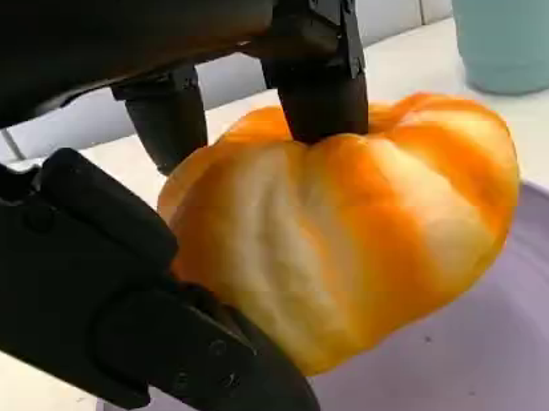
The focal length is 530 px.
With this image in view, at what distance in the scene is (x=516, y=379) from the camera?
0.609ft

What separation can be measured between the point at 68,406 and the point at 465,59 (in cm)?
32.3

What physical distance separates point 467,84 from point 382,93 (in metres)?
0.063

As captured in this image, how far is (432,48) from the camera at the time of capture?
0.446 m

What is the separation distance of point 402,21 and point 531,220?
12.72 inches

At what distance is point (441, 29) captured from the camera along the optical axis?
47.4 centimetres

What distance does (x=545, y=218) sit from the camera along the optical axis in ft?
0.726

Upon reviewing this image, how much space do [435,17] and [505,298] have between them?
0.364 metres

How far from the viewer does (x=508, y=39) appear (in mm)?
326

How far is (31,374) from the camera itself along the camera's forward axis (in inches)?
10.38

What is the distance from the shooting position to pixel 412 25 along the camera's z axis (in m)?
0.497

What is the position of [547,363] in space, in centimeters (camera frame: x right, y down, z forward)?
(9.6, 5.6, 18.6)

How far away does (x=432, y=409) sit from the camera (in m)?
0.187

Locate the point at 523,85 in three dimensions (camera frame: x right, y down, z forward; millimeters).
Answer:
(168, -81, 345)

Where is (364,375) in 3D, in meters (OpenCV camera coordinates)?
(0.035, 0.065, 0.204)

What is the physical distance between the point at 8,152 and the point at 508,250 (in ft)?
1.505

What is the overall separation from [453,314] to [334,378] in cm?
5.5

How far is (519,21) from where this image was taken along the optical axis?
1.038ft
